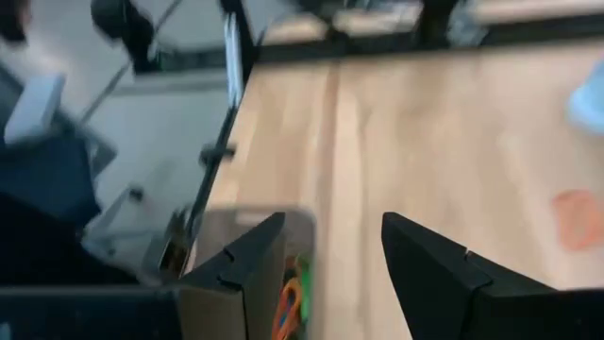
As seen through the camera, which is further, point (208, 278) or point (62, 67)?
point (62, 67)

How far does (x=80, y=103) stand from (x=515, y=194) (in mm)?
2635

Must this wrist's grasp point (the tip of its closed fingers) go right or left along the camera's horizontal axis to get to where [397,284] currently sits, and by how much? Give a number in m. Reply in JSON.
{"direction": "right", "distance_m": 0.018}

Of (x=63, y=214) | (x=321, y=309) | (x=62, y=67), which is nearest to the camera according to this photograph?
(x=321, y=309)

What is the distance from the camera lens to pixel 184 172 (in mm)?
1596

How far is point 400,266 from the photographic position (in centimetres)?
9.0

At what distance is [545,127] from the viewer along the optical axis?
432 mm

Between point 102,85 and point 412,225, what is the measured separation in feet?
9.00

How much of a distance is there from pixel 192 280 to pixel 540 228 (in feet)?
1.36

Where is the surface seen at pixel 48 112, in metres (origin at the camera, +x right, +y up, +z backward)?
(-0.655, 0.151, -0.777)

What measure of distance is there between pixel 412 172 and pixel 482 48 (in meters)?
0.31

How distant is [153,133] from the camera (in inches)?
72.13

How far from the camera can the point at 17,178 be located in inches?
37.83

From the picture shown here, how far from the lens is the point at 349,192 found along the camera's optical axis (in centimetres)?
41.9

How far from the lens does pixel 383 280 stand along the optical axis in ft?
1.12

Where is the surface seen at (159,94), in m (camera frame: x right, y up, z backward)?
(-0.978, 0.522, -2.074)

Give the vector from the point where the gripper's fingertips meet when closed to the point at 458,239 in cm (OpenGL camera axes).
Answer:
(17.1, -6.1, -24.7)

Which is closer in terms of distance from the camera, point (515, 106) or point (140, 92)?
point (515, 106)

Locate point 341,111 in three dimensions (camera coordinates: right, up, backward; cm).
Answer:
(6.4, 10.1, -51.7)

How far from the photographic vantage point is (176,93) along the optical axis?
2060mm

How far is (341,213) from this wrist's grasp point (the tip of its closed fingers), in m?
0.30

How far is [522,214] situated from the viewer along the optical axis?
14.20 inches

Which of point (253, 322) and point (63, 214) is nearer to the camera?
point (253, 322)

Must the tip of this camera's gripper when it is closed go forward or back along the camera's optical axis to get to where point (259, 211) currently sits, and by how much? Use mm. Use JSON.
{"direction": "forward", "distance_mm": 227}

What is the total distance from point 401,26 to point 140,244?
52.44 inches

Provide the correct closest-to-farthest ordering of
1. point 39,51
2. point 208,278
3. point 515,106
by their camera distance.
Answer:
1. point 208,278
2. point 515,106
3. point 39,51

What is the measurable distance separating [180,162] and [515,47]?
1.52 meters
